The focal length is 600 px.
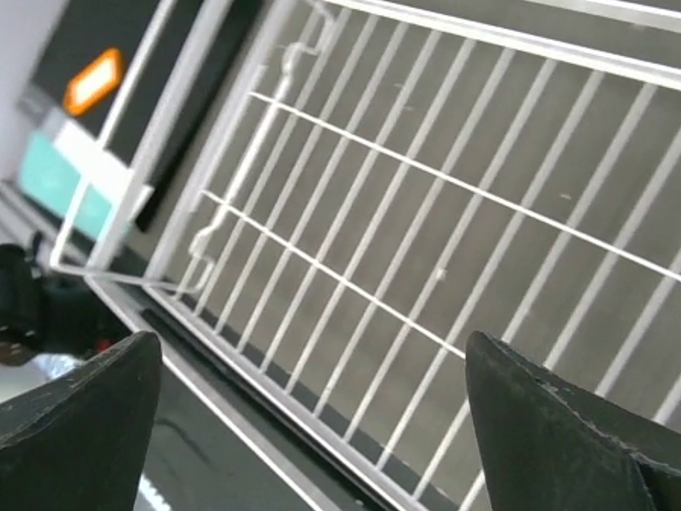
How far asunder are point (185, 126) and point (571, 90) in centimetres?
33.8

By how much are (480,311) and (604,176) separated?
0.11 m

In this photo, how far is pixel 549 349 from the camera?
13.42 inches

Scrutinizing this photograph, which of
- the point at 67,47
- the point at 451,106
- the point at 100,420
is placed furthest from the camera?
the point at 67,47

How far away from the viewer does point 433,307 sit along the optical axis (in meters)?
0.39

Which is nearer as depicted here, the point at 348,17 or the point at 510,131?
the point at 510,131

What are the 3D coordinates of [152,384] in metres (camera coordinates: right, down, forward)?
(-0.044, 0.030, 0.137)

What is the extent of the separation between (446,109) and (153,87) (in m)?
0.32

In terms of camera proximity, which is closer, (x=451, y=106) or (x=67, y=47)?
(x=451, y=106)

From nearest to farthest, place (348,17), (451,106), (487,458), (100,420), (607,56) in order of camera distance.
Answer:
(100,420), (487,458), (607,56), (451,106), (348,17)

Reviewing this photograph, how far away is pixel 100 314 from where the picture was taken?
0.56 metres

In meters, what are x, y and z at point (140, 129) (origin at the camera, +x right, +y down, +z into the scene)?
(-0.197, -0.124, 0.579)

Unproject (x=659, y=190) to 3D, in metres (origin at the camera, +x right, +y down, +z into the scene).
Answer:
(0.172, -0.035, 0.324)

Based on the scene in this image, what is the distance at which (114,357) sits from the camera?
11.8cm

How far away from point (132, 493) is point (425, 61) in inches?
14.41

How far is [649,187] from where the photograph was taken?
0.32 meters

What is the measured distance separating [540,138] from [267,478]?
30.1 cm

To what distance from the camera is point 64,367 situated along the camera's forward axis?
1.982 ft

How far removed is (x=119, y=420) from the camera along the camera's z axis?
0.11 metres

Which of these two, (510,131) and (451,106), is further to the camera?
(451,106)

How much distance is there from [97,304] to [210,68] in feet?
0.80

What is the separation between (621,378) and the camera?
0.32 m

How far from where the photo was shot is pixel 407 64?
43.0 cm
